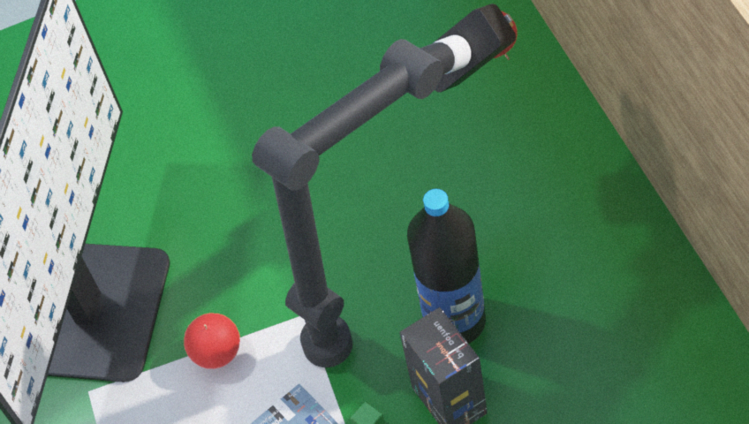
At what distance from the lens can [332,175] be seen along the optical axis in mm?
2356

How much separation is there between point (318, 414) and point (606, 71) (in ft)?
2.139

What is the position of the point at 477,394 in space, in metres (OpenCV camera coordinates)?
(0.136, 0.240, 2.048)

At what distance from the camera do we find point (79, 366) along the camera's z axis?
221.7 centimetres

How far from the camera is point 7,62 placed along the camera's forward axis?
2558 mm

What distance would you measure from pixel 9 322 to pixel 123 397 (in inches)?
11.86

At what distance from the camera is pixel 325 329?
2092 millimetres

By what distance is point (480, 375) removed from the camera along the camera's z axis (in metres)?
2.014

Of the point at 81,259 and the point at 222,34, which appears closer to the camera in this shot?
the point at 81,259

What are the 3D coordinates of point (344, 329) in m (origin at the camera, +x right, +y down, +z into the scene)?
(-0.041, 0.165, 2.168)

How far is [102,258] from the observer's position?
2.312 m

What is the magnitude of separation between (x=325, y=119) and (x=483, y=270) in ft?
1.582

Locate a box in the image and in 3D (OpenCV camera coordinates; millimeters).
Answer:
[444,370], at (89, 201, 1970)

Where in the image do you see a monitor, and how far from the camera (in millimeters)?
(55,221), 2064 millimeters

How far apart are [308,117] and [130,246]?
0.344 metres

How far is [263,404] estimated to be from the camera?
7.085 feet

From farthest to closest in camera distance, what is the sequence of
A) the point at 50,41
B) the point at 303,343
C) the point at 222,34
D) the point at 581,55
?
the point at 222,34, the point at 581,55, the point at 303,343, the point at 50,41

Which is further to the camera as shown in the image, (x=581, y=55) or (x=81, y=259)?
(x=581, y=55)

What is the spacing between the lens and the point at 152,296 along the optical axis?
226.5 cm
